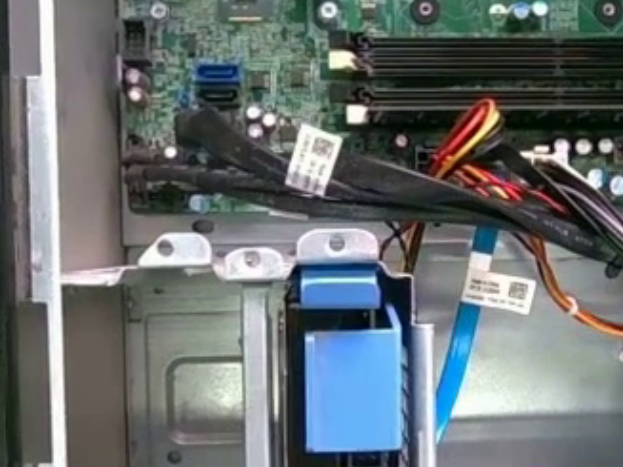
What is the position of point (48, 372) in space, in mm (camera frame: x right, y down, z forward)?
(-52, 28, 150)

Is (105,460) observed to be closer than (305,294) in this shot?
No

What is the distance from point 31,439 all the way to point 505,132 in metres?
0.218

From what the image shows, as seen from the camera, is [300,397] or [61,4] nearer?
[300,397]

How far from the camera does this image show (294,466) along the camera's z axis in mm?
165

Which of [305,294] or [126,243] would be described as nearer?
[305,294]

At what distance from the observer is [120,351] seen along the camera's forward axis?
0.304m

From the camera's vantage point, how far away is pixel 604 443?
0.319 meters

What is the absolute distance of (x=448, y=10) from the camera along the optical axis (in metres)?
0.305

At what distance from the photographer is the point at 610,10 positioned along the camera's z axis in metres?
0.305

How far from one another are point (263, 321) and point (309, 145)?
77 millimetres

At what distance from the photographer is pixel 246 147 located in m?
0.241

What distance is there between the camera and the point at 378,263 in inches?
6.39

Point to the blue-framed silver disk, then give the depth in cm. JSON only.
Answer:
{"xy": [355, 385], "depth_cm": 16.1}

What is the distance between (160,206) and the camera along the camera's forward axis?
0.987ft

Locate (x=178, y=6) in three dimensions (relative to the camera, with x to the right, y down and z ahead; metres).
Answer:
(-0.052, -0.089, 0.303)

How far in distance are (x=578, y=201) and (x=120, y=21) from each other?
7.19 inches

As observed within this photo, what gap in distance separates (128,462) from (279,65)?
172 mm
